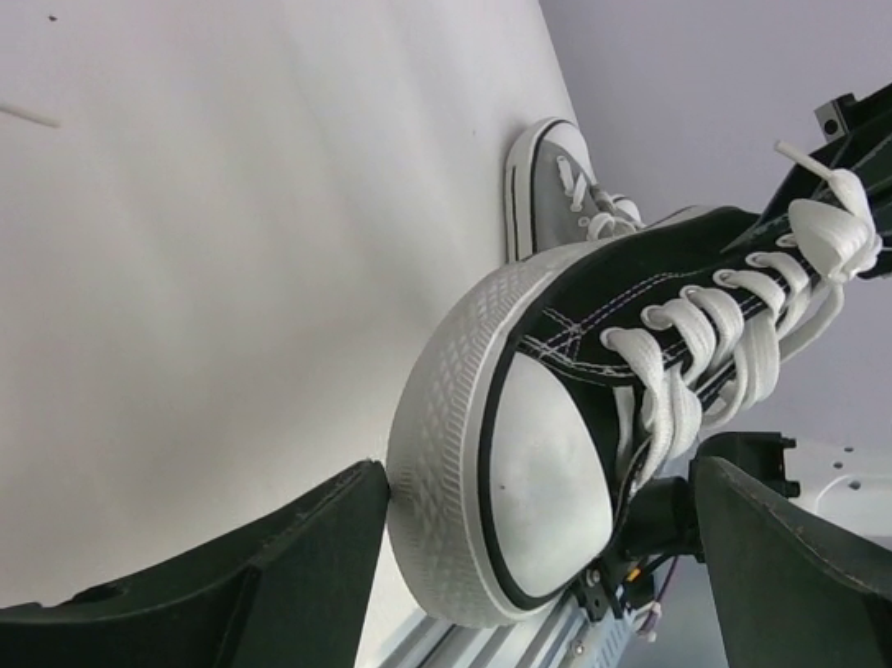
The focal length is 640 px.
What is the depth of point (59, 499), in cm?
20.6
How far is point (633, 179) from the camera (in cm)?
75.5
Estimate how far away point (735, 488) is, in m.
0.121
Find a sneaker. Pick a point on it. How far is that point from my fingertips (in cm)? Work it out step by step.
Where the fingertips would meet: pixel (538, 476), depth ~ 14.9 cm
Sneaker: pixel (582, 366), depth ~ 17.4 cm
Forward = object depth - fingertip depth = 17.4 - 14.9 = 2.5 cm
Right of the fingertips ~ 1.2 cm
Down from the fingertips ~ -2.6 cm
Straight-line distance = sqrt(forward**2 + right**2 + down**2) = sqrt(2.5**2 + 1.2**2 + (-2.6)**2) = 3.8 cm
